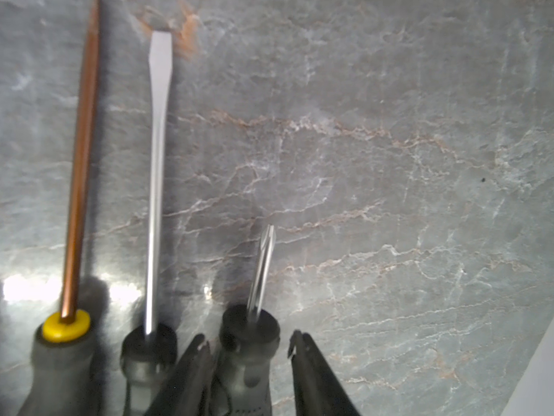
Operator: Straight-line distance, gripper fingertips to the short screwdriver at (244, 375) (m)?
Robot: Around 0.011 meters
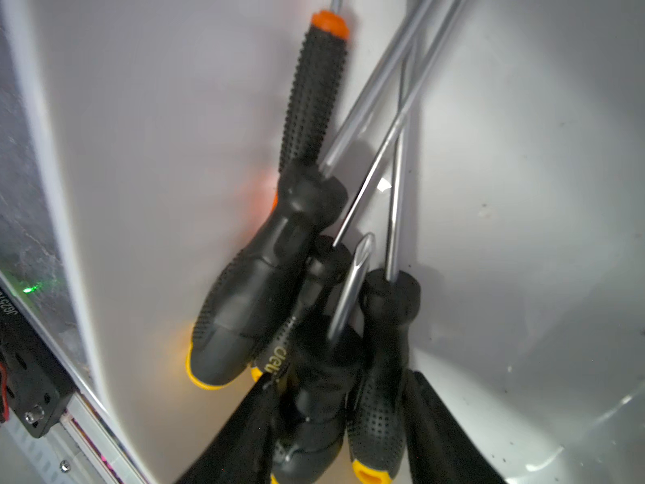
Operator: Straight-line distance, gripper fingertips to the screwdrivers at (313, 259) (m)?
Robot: Around 0.045 meters
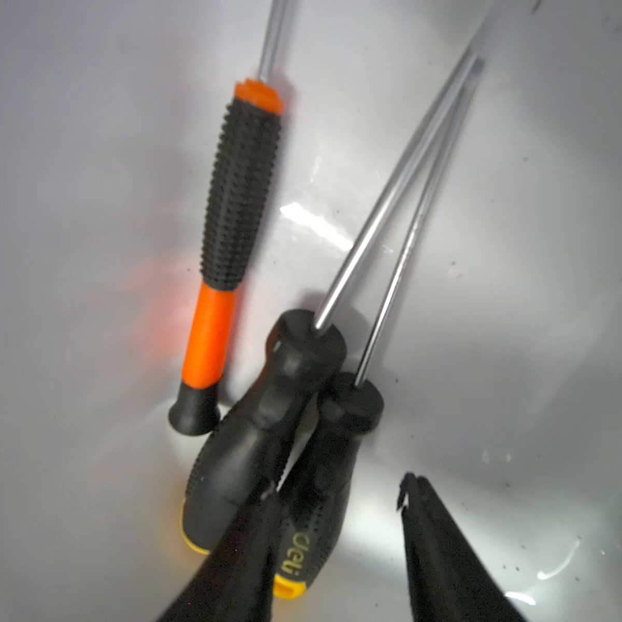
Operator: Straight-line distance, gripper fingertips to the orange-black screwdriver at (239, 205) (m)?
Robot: Around 0.078 meters
